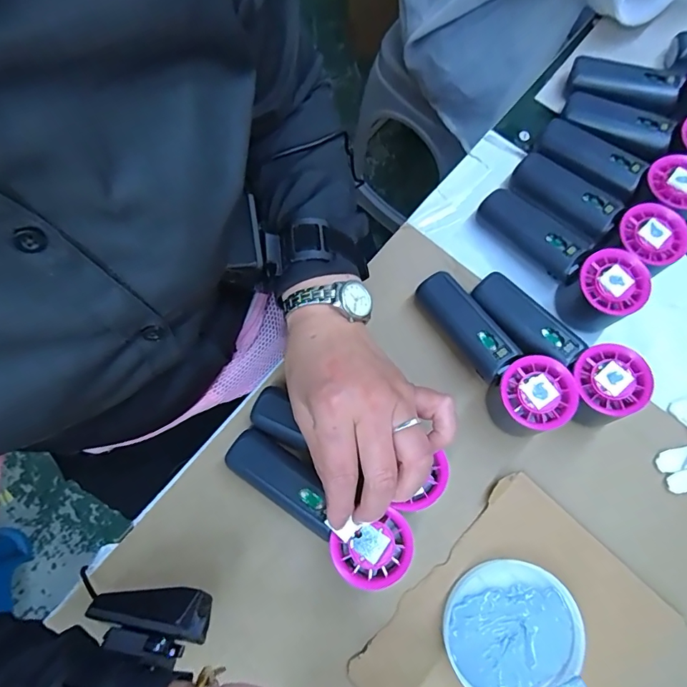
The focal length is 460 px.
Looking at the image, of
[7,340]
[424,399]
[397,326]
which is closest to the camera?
[7,340]

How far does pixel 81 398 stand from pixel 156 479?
311 mm

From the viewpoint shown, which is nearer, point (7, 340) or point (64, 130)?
point (64, 130)

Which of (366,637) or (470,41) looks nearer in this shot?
(366,637)

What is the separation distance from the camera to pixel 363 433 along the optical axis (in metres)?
0.27

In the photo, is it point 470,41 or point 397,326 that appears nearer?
point 397,326

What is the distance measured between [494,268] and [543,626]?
0.30 meters

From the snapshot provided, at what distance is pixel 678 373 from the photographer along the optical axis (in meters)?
0.40

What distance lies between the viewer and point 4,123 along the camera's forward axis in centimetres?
16.1

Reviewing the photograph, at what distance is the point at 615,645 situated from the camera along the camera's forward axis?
1.063ft

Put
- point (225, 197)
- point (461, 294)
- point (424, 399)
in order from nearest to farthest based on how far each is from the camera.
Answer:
point (225, 197) < point (424, 399) < point (461, 294)

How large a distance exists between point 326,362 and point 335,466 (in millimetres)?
64

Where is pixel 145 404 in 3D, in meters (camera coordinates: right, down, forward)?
(-0.150, 0.049, 0.349)

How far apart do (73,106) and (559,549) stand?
0.41 metres

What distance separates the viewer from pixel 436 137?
2.820 feet

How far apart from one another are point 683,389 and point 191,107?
1.419 ft

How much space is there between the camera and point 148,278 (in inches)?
9.30

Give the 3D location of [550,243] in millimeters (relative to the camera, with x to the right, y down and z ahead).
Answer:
(179, -83, 397)

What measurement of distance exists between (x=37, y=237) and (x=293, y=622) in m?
0.31

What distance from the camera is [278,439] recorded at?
1.148ft

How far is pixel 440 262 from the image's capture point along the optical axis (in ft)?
1.40

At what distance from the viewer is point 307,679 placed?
0.32 metres

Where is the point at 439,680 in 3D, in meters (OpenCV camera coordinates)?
(0.073, 0.255, 0.320)
